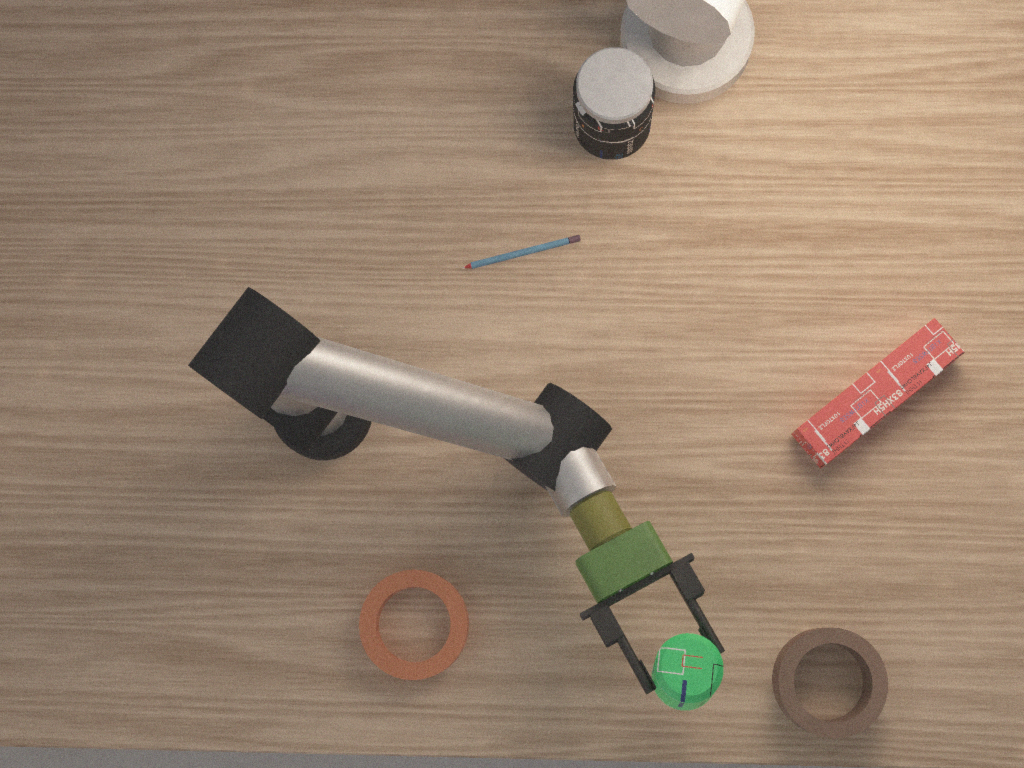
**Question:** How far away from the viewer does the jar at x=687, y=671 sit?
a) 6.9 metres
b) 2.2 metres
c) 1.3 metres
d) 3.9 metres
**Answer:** c)

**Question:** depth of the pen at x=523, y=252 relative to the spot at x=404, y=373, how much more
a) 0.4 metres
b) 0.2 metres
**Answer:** b)

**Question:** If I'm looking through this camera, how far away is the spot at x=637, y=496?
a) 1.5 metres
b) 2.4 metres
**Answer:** a)

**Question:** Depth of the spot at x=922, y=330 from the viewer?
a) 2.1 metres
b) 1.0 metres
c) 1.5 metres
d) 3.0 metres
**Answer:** c)

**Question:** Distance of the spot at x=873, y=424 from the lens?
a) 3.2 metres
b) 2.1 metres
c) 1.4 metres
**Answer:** c)

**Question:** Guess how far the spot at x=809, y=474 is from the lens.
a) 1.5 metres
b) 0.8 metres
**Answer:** a)

